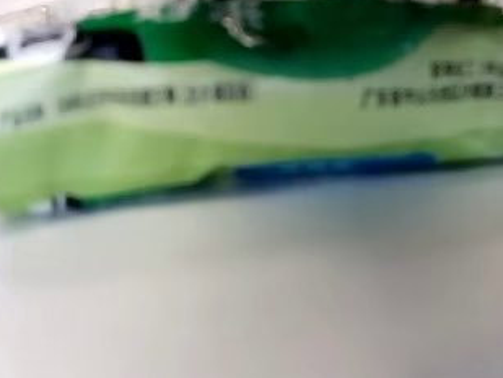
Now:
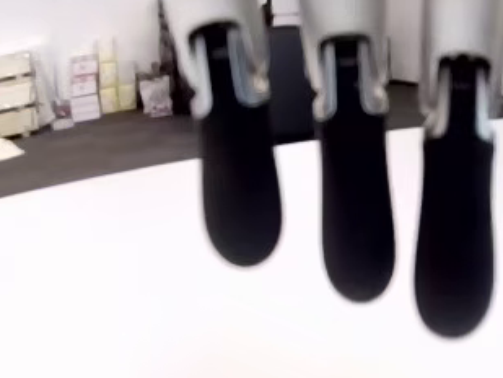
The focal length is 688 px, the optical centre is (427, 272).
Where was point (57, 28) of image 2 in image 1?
out of view
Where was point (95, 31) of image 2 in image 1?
out of view
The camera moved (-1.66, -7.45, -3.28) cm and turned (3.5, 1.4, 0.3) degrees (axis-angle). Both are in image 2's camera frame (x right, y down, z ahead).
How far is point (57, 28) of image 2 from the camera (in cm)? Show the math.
Same point in image 1: out of view, so can't triangulate
Estimated depth: about 510.1 cm
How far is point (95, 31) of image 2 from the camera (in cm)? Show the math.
Same point in image 1: out of view, so can't triangulate
Estimated depth: about 536.0 cm
